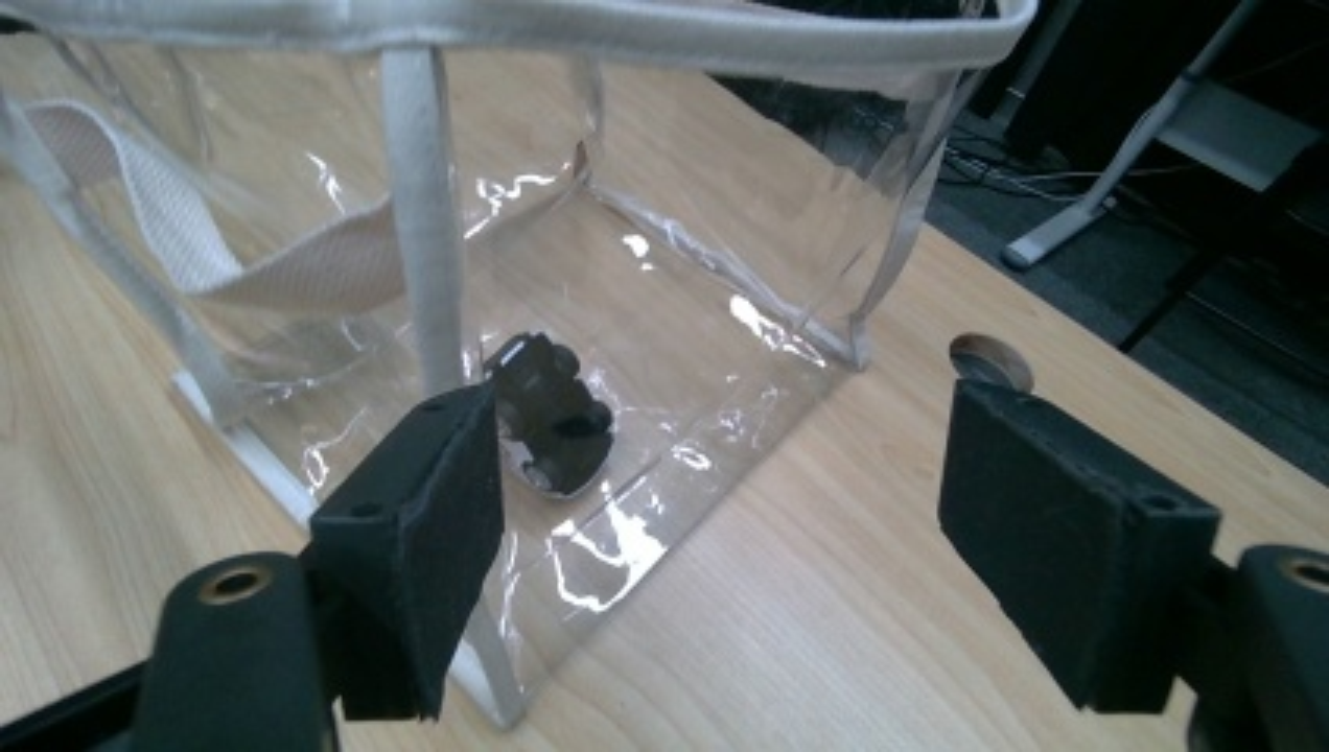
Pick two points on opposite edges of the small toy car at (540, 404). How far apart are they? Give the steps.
Real size ≈ 6.6 cm
Opposite edges: (504, 346), (589, 482)
Size in the image = √((589 − 504)² + (482 − 346)²) = 160 px
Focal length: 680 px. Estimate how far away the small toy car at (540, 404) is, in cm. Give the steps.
Distance from the camera = focal length × real size ÷ size in the image = 680 × 6.6 ÷ 160 = 28.1 cm
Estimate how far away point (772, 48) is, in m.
0.13
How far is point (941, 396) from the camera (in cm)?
35.7
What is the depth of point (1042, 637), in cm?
7.8
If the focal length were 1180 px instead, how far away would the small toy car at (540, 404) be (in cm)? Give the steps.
Distance from the camera = focal length × real size ÷ size in the image = 1180 × 6.6 ÷ 160 = 48.7 cm
